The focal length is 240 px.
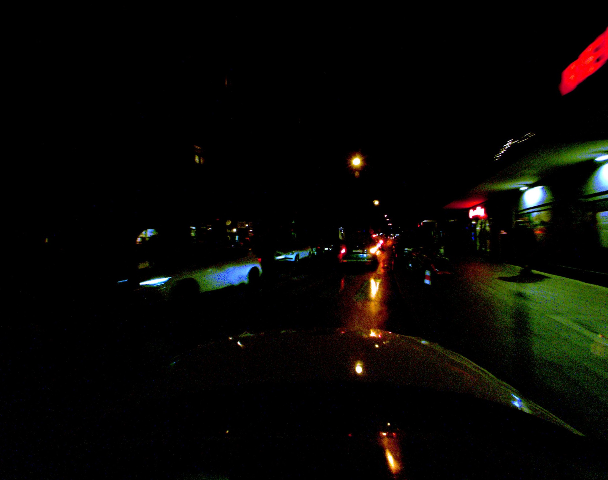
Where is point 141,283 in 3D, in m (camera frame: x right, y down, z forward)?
(-3.76, 1.00, 5.56)

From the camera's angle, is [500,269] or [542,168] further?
[500,269]

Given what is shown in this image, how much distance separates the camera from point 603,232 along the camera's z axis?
19.4 feet

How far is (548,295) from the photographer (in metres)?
5.28

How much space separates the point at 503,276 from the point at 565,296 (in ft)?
9.48

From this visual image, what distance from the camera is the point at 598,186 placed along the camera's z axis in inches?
235

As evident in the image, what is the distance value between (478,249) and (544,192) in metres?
9.11

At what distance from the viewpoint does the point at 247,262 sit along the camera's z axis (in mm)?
7956

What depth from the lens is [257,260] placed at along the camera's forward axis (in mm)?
8478

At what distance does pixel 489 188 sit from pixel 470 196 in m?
2.20

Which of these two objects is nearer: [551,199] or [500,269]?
[551,199]

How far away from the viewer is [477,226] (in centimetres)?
1640

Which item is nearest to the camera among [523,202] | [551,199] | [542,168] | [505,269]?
[542,168]

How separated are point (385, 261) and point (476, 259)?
15.5 feet

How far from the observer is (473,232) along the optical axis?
54.4 feet

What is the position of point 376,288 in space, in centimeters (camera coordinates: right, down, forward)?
(217, 145, 707)

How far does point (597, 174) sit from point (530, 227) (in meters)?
2.37

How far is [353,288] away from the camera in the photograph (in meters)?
7.06

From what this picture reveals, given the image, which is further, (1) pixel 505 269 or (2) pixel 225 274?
(1) pixel 505 269

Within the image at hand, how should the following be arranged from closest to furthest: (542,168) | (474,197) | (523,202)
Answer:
1. (542,168)
2. (523,202)
3. (474,197)

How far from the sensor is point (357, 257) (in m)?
12.1

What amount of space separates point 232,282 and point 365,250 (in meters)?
7.12

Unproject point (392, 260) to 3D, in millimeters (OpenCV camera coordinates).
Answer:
(5177, 1178, 13703)
